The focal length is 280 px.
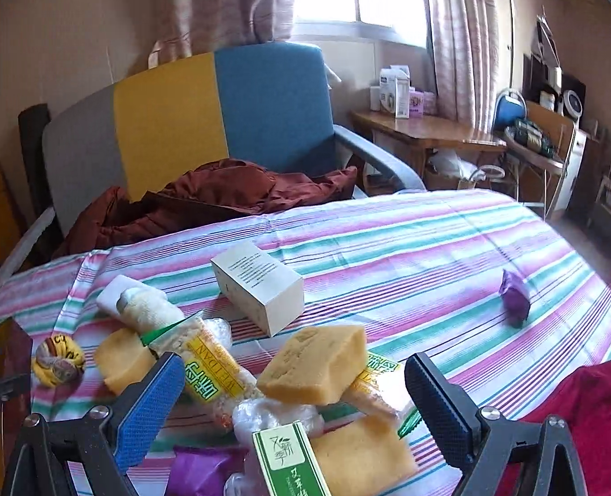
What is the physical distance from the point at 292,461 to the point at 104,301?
0.31 m

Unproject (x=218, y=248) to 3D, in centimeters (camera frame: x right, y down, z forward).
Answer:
(-12.7, 0.0, 39.1)

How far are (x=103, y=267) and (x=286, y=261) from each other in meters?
0.31

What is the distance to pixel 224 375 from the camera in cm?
19.5

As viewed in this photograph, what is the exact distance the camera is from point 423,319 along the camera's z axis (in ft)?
0.90

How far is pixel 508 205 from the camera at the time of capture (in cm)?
48.7

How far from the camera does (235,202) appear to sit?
530 millimetres

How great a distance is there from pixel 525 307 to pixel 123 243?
0.67 m

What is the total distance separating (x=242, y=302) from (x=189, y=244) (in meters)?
0.18

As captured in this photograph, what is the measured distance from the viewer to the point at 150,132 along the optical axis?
0.77m

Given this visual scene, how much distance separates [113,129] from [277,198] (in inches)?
28.10

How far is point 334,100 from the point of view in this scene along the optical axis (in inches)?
45.33

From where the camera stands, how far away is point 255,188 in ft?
1.81

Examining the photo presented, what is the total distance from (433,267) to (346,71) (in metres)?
1.14

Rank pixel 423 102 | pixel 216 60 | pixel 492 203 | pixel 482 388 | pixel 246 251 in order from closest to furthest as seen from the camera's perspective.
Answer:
pixel 482 388 < pixel 246 251 < pixel 492 203 < pixel 216 60 < pixel 423 102

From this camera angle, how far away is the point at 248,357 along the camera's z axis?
250mm

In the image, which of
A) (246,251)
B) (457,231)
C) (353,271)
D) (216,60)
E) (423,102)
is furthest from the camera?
(423,102)

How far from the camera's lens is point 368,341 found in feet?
0.85

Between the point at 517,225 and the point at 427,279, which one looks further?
the point at 517,225

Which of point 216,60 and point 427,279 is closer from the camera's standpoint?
point 427,279

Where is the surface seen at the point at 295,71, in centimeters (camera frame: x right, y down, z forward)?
(-2.8, -61.7, 81.9)

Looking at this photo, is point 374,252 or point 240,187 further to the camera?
point 240,187

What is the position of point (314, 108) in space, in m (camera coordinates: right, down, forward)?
(0.034, -0.490, 0.880)
